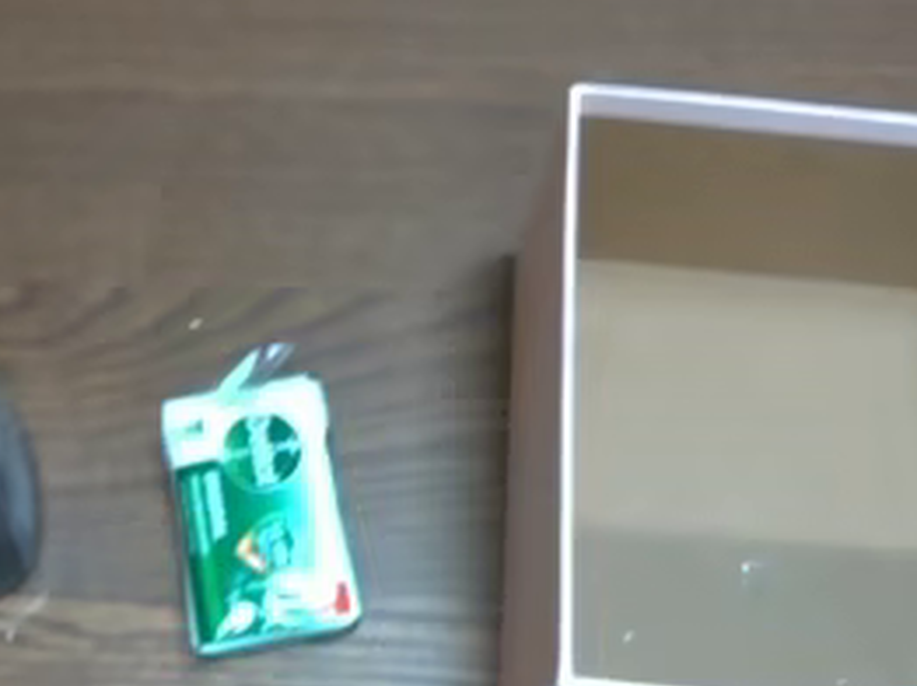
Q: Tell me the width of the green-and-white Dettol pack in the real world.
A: 52 millimetres
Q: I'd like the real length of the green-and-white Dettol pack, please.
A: 93 millimetres
